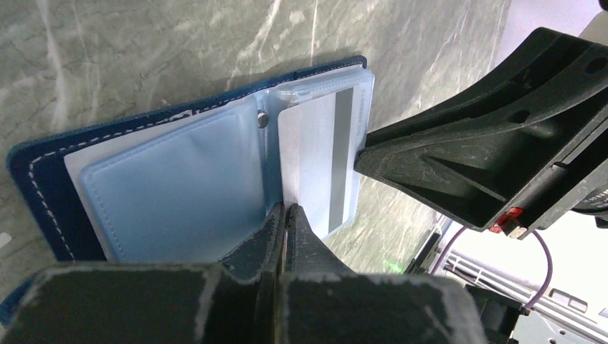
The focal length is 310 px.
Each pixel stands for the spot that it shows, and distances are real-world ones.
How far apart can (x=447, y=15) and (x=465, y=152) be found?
0.486 ft

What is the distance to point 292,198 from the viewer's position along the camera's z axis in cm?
14.7

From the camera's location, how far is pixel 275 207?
0.440ft

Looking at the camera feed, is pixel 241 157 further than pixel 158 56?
Yes

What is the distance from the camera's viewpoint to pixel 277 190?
149mm

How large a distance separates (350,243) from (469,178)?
0.391 feet

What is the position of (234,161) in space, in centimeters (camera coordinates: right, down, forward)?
(-2.7, -0.5, 12.3)

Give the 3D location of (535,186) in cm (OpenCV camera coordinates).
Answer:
(12.0, 0.7, 15.8)

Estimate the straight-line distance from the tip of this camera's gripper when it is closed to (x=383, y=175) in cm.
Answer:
6.0

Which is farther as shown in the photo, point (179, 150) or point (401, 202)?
point (401, 202)

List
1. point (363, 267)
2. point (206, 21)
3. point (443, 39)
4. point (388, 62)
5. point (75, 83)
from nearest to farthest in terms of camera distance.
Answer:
point (75, 83), point (206, 21), point (388, 62), point (443, 39), point (363, 267)

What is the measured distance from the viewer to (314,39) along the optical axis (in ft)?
0.46

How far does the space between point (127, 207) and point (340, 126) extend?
10.1 cm

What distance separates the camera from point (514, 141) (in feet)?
0.52

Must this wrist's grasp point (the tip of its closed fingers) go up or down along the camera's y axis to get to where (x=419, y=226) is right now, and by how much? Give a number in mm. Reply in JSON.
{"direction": "down", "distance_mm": 56}

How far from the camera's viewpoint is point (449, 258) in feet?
2.58

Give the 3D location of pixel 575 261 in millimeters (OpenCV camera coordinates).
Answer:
(550, 176, 619)

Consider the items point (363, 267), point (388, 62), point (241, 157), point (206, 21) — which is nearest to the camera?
point (206, 21)

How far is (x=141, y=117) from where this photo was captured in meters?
0.09

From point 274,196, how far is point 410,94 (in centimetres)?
15.6

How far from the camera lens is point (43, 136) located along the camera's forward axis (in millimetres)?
78

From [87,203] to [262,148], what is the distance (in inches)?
2.65

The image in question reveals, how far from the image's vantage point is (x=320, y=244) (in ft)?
0.31

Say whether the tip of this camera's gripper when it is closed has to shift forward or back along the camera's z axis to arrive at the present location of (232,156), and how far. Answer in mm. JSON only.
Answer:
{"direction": "back", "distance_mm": 28}

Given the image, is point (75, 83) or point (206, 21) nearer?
point (75, 83)

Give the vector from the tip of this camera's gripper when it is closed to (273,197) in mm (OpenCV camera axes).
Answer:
(-8, -6, 0)

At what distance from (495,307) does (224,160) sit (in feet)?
1.46
